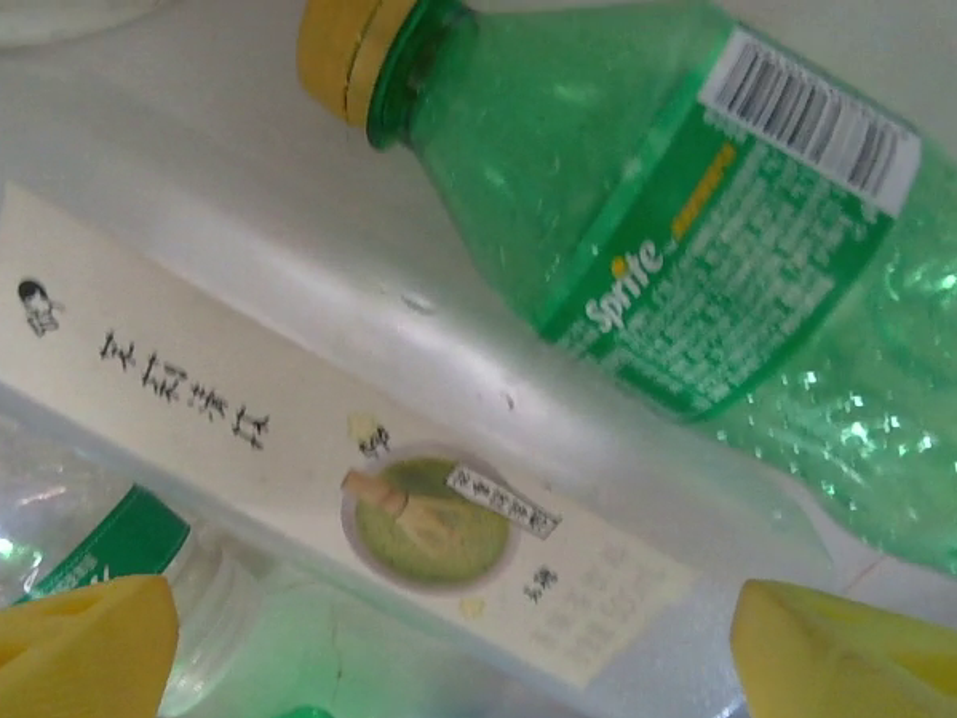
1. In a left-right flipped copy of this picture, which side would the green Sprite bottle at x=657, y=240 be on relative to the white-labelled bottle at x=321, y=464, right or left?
Left.
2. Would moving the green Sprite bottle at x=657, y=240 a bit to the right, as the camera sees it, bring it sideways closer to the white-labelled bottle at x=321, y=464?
No.
